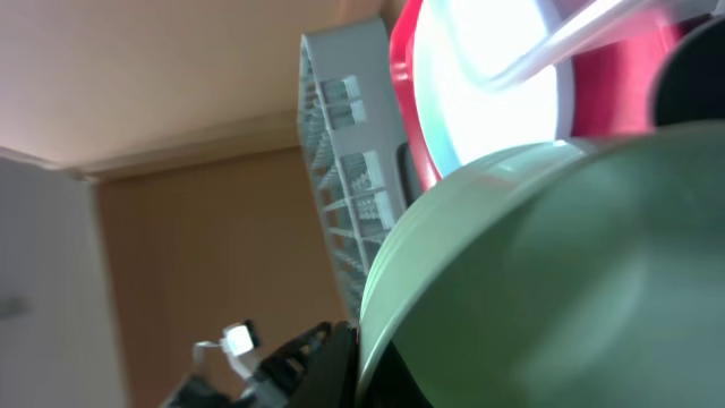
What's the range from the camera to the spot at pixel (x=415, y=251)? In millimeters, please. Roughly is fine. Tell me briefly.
The camera is 78 millimeters from the spot at pixel (x=415, y=251).
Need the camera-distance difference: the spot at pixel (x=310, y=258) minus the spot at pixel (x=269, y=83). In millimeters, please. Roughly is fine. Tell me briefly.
Roughly 250 millimeters.
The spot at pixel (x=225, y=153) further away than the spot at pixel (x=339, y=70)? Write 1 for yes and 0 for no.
1
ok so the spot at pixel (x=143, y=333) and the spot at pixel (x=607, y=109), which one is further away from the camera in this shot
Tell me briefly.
The spot at pixel (x=143, y=333) is deeper.
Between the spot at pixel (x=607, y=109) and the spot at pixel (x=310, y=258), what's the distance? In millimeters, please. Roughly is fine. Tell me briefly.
Close to 934 millimeters.
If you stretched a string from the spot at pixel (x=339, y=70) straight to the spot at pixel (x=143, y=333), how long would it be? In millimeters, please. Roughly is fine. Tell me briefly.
approx 983 millimeters
